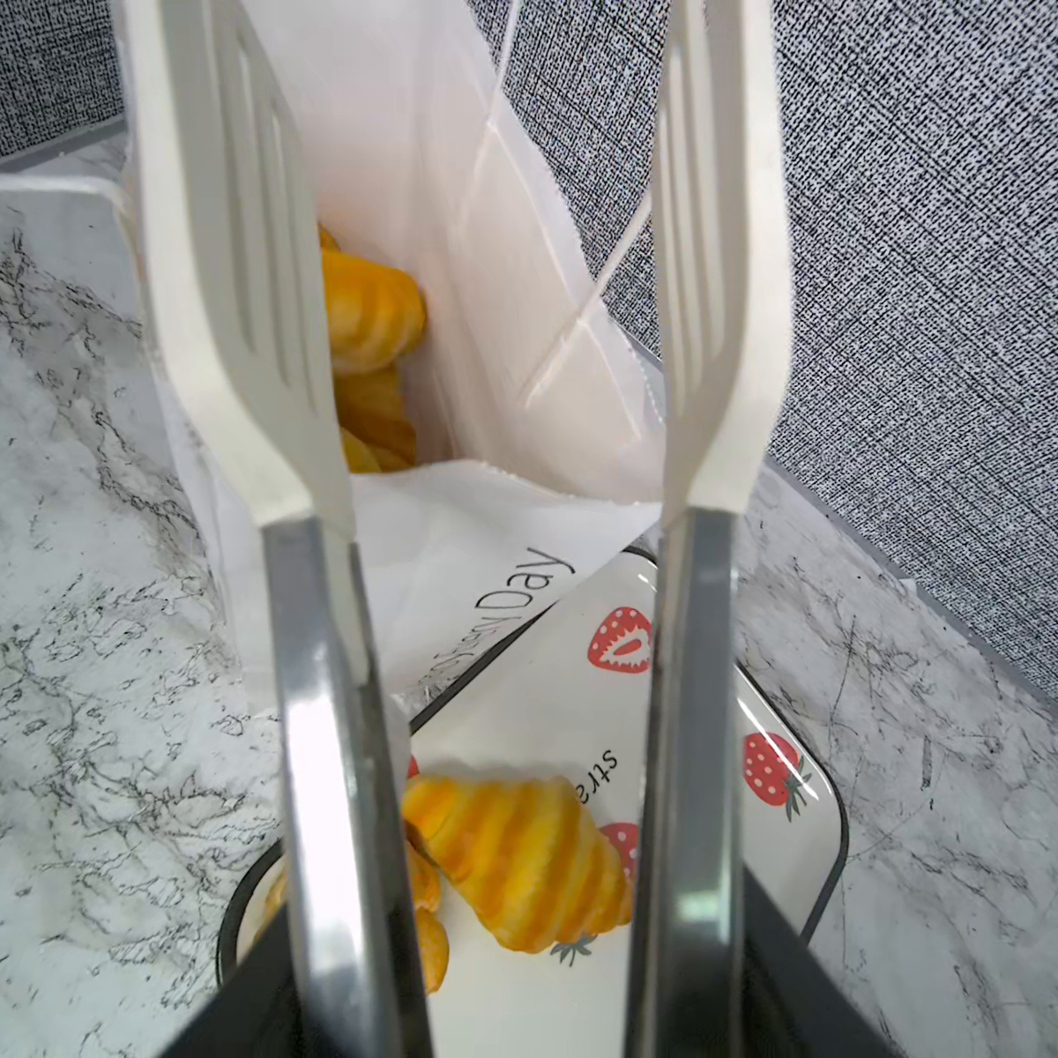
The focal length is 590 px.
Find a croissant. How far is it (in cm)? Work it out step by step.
Position in the image: (515, 843)
Endpoints: (458, 891), (584, 806)
Apparent size = sqrt((584 - 458)^2 + (891 - 806)^2) = 152 px
Physical size: about 7.8 cm
Distance from the camera = focal length * physical size / apparent size = 590 * 7.8 / 152 = 30.3 cm
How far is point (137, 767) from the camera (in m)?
0.31
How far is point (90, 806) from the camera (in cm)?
29.6
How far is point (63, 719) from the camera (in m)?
0.31
